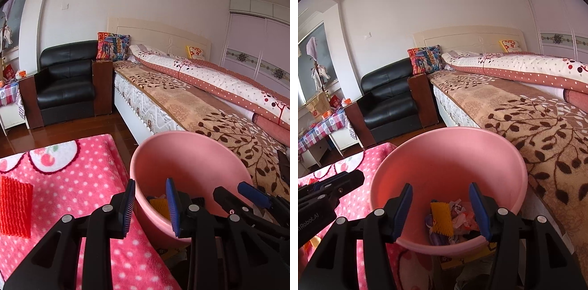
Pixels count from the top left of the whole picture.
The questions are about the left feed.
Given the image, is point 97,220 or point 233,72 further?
point 233,72

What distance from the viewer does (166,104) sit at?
50.5cm

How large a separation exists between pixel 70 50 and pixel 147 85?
4.191 feet

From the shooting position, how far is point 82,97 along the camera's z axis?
1081mm

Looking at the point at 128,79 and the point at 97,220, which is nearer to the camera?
the point at 97,220

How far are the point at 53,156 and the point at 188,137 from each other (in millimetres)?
283

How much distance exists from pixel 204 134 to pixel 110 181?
28.8 centimetres

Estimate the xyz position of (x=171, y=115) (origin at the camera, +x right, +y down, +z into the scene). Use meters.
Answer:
(0.096, -0.107, 0.480)

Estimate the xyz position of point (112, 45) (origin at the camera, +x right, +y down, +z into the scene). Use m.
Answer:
(-0.376, -1.131, 1.236)

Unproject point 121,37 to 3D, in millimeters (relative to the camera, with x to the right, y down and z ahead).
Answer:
(-297, -1266, 1238)

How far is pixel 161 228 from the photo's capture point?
16.7 centimetres

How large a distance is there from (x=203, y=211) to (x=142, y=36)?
6.415ft

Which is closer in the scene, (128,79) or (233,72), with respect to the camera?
(128,79)

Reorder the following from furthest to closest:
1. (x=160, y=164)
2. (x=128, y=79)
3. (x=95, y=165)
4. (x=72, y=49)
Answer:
1. (x=72, y=49)
2. (x=128, y=79)
3. (x=160, y=164)
4. (x=95, y=165)

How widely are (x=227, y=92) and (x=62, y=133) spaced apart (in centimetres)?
124.6

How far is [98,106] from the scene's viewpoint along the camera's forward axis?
1.226 meters

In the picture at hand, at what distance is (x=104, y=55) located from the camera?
4.080 ft

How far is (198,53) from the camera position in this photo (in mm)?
1692

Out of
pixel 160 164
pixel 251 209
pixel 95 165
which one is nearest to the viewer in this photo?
pixel 251 209

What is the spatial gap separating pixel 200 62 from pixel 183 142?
175.9 centimetres

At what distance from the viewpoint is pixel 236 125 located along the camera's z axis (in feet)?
1.224

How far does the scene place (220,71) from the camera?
49.62 inches

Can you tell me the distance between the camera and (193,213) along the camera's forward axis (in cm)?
7.1
